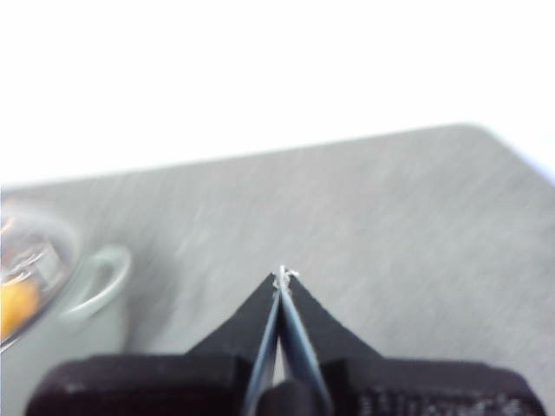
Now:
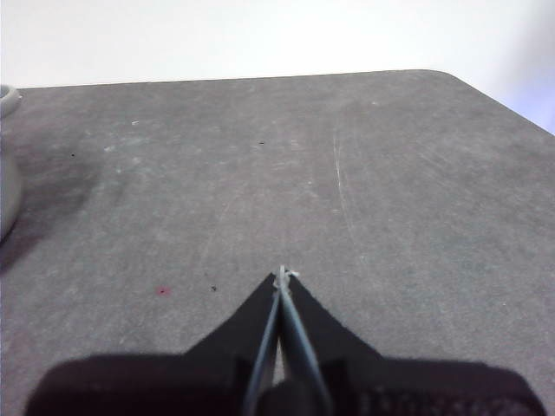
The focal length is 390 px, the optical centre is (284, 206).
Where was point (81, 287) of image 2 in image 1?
hidden
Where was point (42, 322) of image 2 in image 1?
out of view
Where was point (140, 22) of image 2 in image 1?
[198, 108]
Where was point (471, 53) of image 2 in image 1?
[512, 105]
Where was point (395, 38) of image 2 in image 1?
[435, 99]
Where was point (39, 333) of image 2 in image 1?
out of view
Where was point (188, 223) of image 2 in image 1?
hidden
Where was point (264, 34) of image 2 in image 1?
[308, 107]
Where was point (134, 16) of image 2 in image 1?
[192, 104]
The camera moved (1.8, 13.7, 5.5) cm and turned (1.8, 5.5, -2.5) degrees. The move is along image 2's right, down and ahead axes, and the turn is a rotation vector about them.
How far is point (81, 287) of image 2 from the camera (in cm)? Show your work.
In image 1: hidden, so can't triangulate
Estimated depth ≈ 28.8 cm
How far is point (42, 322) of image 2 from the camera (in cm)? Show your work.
In image 1: out of view, so can't triangulate
Estimated depth ≈ 26.1 cm
